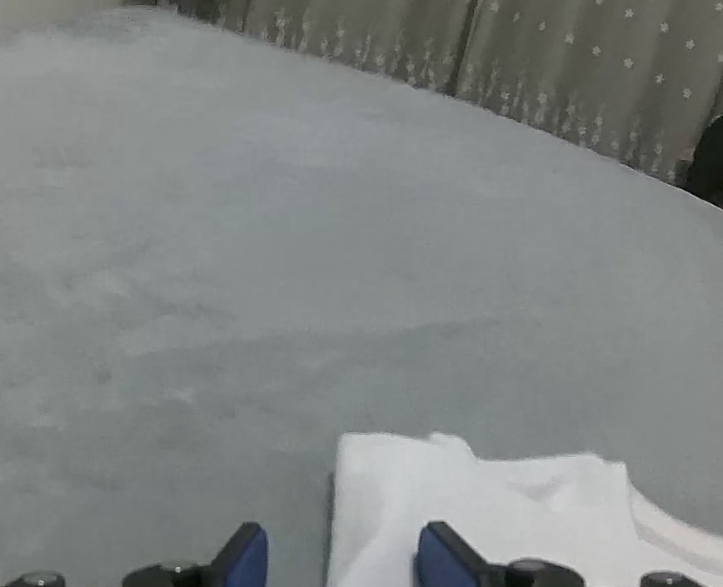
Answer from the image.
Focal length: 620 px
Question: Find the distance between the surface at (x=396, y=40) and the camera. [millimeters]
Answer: Estimated at 2176 millimeters.

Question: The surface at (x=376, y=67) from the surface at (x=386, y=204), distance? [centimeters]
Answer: Looks like 191.0 centimeters.

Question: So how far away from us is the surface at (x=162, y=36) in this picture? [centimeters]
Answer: Its depth is about 113.6 centimeters.

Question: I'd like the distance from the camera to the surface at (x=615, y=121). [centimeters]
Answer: Roughly 206.4 centimeters.

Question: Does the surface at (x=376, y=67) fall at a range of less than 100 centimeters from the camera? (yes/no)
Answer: no

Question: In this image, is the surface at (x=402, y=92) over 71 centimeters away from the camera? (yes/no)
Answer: yes

